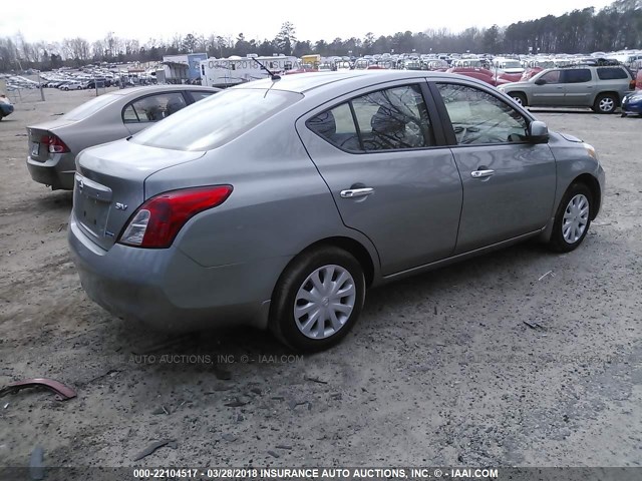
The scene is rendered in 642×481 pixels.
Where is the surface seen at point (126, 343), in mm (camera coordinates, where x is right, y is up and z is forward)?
(-1286, -681, 3490)

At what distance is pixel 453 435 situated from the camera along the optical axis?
2623 millimetres

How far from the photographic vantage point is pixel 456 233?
3.90 metres

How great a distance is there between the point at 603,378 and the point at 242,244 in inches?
87.6

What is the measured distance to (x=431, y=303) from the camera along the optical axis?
405 centimetres

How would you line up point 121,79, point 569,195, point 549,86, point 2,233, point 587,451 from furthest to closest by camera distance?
point 121,79 → point 549,86 → point 2,233 → point 569,195 → point 587,451

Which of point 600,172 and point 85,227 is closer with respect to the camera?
point 85,227

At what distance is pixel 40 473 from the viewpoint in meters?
2.40

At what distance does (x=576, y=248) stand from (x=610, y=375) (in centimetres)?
223

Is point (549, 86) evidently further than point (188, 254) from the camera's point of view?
Yes

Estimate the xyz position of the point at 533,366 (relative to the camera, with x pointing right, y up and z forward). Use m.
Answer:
(1.29, -0.76, 3.20)

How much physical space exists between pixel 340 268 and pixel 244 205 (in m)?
0.79

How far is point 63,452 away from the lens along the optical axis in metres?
2.53

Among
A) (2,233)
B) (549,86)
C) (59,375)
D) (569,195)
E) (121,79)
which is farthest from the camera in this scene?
(121,79)

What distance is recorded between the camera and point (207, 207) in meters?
2.73

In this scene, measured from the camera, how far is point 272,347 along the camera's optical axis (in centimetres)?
343

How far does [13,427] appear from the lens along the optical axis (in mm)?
2715

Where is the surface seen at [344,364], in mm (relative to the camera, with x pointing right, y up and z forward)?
(145, -761, 3238)

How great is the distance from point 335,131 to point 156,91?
4703 millimetres

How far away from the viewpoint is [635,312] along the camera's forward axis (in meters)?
3.84

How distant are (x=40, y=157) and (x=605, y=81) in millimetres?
19108

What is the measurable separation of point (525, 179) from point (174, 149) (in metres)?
2.75

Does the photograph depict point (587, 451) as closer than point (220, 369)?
Yes
